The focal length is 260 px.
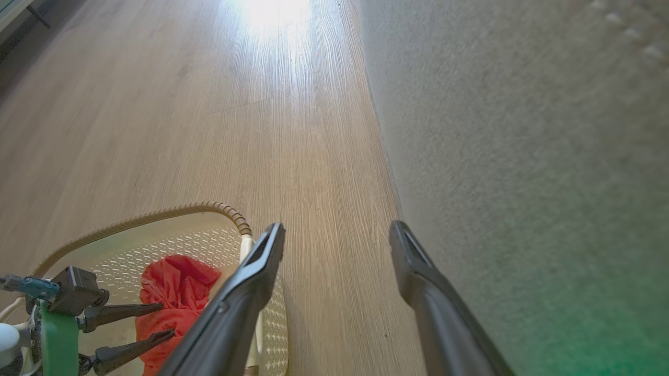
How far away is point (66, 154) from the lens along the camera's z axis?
0.669m

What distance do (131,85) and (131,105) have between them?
0.108 m

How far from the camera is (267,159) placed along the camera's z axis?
19.84 inches

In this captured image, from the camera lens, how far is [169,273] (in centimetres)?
34.1

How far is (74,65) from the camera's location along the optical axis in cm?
95.1

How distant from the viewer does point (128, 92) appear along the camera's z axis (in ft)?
2.440

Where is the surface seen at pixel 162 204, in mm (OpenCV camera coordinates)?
(-335, 32, 504)

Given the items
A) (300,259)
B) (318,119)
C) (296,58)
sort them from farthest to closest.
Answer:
(296,58)
(318,119)
(300,259)

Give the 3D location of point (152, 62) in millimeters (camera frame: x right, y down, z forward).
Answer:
(-573, -398, 803)

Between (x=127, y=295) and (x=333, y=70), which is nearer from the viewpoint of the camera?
(x=127, y=295)

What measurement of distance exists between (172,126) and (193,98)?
0.092m

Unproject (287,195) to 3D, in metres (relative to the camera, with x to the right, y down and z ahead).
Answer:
(-0.081, 0.013, 0.457)

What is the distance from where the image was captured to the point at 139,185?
21.44 inches

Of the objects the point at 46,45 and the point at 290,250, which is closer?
the point at 290,250

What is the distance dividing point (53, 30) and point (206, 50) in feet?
4.046

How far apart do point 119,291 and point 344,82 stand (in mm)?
538

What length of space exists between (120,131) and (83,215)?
23.8cm

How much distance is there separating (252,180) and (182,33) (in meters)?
0.727

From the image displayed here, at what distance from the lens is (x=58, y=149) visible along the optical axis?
27.19 inches

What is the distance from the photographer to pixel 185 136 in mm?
588

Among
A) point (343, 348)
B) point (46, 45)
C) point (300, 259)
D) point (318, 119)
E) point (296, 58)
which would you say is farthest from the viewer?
point (46, 45)

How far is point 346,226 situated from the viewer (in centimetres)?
40.9
